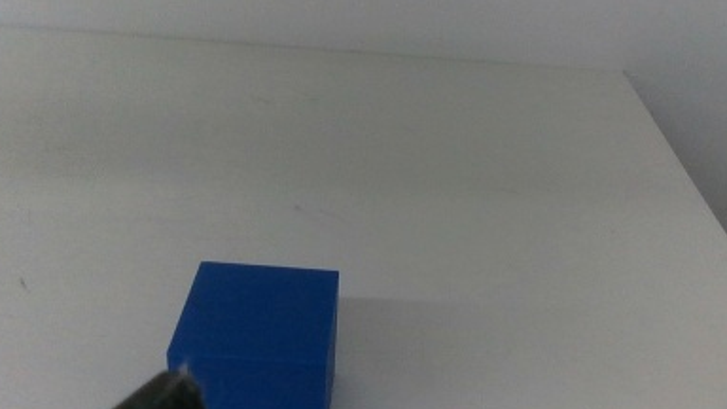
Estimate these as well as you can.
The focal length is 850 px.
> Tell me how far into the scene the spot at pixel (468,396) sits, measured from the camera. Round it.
about 34 cm
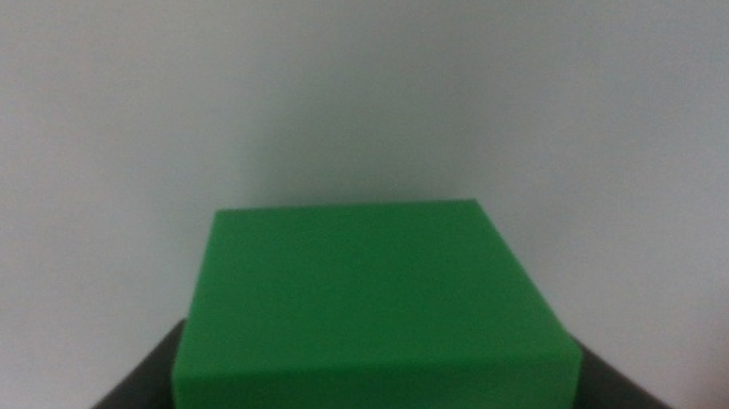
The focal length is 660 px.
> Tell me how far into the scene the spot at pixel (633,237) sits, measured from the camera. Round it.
about 16 cm
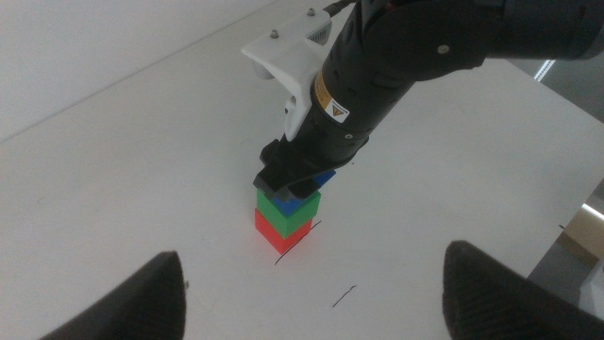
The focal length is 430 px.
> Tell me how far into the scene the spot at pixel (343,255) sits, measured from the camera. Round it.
about 53 cm
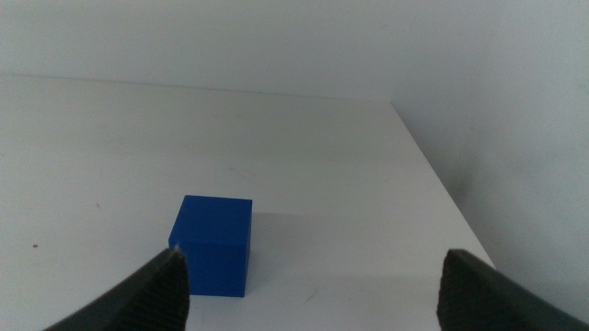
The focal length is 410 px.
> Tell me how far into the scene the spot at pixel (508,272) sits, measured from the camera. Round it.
about 56 cm
